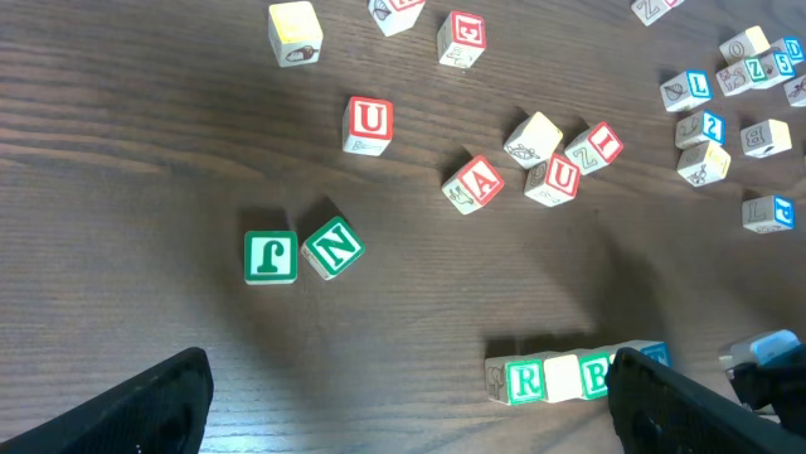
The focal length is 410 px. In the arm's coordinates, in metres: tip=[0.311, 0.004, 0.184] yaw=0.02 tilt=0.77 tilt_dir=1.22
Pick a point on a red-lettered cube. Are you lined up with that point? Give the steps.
Red-lettered cube: pixel (368, 121)
Going straight down, the gripper lands at: (308, 344)
Offset right in the picture ≈ 0.028 m
Offset up in the picture ≈ 0.150 m
Picture right, in the arm's axes = (cos(yaw), sin(yaw)) = (cos(0.02), sin(0.02)) = (1.000, 0.020)
Picture up, in the arm's axes = (-sin(yaw), cos(yaw)) = (-0.020, 1.000)
Move = offset right × picture right + offset up × picture up = 0.028 × (1.000, 0.020) + 0.150 × (-0.020, 1.000) = (0.025, 0.151) m
Target = tip + move = (0.311, 0.004) + (0.025, 0.151) = (0.336, 0.155) m
Distance to move = √(0.025² + 0.151²) = 0.153 m
Lined up (within 0.02 m)? 0.153 ≥ 0.02, so no
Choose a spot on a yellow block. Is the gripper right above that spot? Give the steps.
Yellow block: pixel (300, 30)
Going straight down, the gripper lands at: (308, 344)
Offset right in the picture ≈ -0.023 m
Offset up in the picture ≈ 0.210 m
Picture right, in the arm's axes = (cos(yaw), sin(yaw)) = (cos(0.02), sin(0.02)) = (1.000, 0.020)
Picture up, in the arm's axes = (-sin(yaw), cos(yaw)) = (-0.020, 1.000)
Move = offset right × picture right + offset up × picture up = -0.023 × (1.000, 0.020) + 0.210 × (-0.020, 1.000) = (-0.027, 0.210) m
Target = tip + move = (0.311, 0.004) + (-0.027, 0.210) = (0.284, 0.214) m
Distance to move = √((-0.027)² + 0.210²) = 0.212 m
Lined up (within 0.02 m)? 0.212 ≥ 0.02, so no
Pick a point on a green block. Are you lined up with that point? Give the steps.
Green block: pixel (270, 246)
Going straight down, the gripper lands at: (308, 344)
Offset right in the picture ≈ -0.030 m
Offset up in the picture ≈ 0.059 m
Picture right, in the arm's axes = (cos(yaw), sin(yaw)) = (cos(0.02), sin(0.02)) = (1.000, 0.020)
Picture up, in the arm's axes = (-sin(yaw), cos(yaw)) = (-0.020, 1.000)
Move = offset right × picture right + offset up × picture up = -0.030 × (1.000, 0.020) + 0.059 × (-0.020, 1.000) = (-0.031, 0.058) m
Target = tip + move = (0.311, 0.004) + (-0.031, 0.058) = (0.280, 0.062) m
Distance to move = √((-0.031)² + 0.058²) = 0.066 m
Lined up (within 0.02 m)? 0.066 ≥ 0.02, so no
